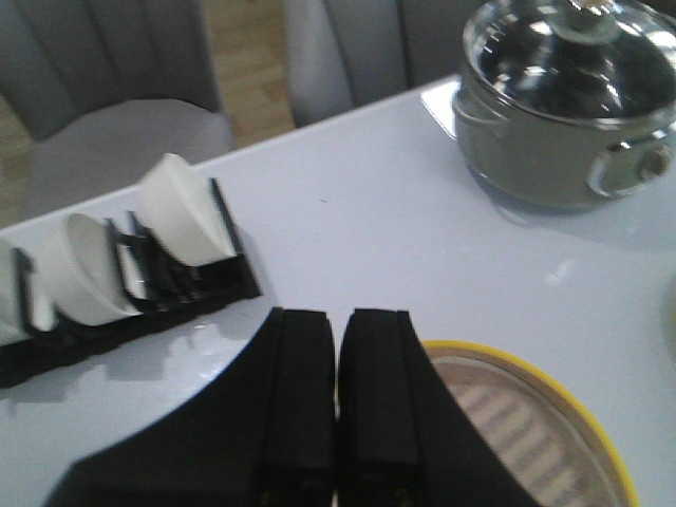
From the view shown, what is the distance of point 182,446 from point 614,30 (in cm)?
63.0

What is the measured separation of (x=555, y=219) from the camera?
2.032 feet

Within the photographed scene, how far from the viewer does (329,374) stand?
92 mm

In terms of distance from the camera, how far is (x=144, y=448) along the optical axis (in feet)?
0.225

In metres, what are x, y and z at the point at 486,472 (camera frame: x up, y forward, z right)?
(-0.033, 0.071, 0.020)

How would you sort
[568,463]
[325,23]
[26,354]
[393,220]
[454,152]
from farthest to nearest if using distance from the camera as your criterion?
[325,23] > [454,152] > [393,220] > [26,354] > [568,463]

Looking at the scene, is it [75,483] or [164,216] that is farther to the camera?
[164,216]

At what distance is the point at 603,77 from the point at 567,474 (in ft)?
1.306

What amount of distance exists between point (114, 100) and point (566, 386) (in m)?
1.156

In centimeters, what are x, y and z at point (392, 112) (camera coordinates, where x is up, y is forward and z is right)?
(17.0, 75.1, 7.7)

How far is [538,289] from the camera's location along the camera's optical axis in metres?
0.563

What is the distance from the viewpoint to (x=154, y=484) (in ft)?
0.203

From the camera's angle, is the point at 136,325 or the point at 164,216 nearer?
the point at 164,216

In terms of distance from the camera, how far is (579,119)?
512 millimetres

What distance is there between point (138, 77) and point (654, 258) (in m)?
1.080

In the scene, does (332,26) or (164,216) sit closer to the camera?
(164,216)

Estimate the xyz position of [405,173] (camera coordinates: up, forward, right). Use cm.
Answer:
(7.4, 67.9, 8.7)

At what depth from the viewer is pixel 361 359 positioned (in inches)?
3.79

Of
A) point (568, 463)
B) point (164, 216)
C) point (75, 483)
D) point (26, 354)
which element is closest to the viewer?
point (75, 483)

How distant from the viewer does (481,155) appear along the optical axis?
62.0 cm

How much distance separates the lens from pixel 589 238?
0.600 m

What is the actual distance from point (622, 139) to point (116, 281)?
0.523 m

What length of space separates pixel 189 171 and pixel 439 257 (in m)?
0.291
